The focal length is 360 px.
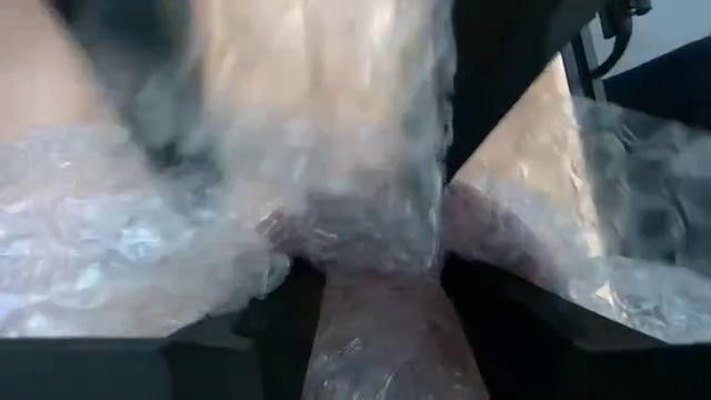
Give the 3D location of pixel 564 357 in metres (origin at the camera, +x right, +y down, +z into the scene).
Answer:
(0.033, 0.025, 0.057)

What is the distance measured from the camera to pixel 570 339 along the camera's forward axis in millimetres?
57

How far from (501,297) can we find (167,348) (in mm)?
65

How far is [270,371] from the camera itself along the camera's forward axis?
0.06 m

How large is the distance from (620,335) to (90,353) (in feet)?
0.24

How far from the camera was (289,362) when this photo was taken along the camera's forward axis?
2.79 inches

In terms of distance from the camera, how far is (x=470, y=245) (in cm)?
9.7

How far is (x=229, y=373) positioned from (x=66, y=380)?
0.055 feet

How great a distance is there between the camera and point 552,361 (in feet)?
0.20

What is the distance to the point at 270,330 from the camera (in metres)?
0.06

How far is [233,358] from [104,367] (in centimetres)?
1.5

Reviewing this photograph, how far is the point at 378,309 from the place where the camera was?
0.335ft

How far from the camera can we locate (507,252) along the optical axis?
0.310 feet

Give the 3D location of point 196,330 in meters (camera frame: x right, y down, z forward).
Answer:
(-0.027, 0.021, 0.059)

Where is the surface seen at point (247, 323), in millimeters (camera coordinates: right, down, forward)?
(-19, 21, 62)

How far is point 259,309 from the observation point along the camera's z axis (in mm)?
67
